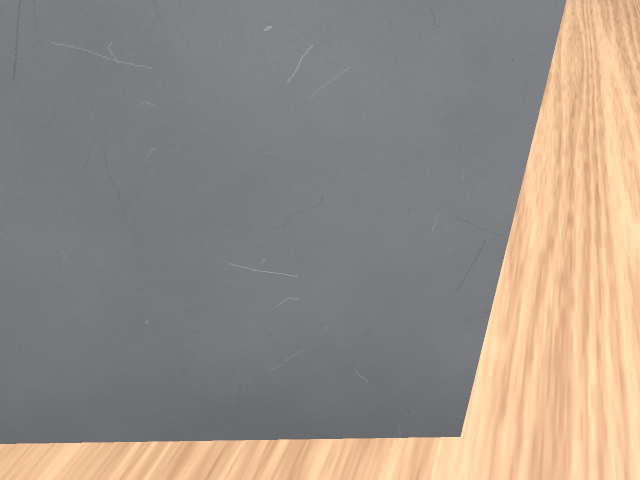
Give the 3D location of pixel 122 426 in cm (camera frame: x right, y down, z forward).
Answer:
(-5.8, 5.5, 19.2)

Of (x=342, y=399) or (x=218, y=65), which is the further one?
(x=342, y=399)

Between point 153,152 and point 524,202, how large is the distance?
23.9 centimetres

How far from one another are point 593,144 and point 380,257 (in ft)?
0.96

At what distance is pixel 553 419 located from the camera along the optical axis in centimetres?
21.2

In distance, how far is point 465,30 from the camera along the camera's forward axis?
0.443ft

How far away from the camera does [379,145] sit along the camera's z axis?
0.486 ft

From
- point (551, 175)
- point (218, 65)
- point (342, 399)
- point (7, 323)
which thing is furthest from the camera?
point (551, 175)

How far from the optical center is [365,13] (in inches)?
5.20

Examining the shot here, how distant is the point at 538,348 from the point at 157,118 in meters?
0.17

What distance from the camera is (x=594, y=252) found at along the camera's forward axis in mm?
299

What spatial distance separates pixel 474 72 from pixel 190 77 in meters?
0.06

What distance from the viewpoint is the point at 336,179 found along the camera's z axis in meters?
0.15

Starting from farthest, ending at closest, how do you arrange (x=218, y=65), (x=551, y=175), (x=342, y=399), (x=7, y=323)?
1. (x=551, y=175)
2. (x=342, y=399)
3. (x=7, y=323)
4. (x=218, y=65)

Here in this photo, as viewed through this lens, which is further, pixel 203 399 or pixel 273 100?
pixel 203 399

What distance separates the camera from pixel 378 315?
0.17 metres

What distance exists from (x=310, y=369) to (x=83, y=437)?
0.236ft

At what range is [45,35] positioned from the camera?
0.13m

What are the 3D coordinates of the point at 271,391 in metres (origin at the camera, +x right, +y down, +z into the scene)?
(-0.014, 0.044, 0.188)

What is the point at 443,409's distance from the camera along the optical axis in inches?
7.74

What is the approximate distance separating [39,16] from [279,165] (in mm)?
57

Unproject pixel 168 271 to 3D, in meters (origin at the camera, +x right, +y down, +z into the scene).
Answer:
(-0.038, 0.008, 0.163)
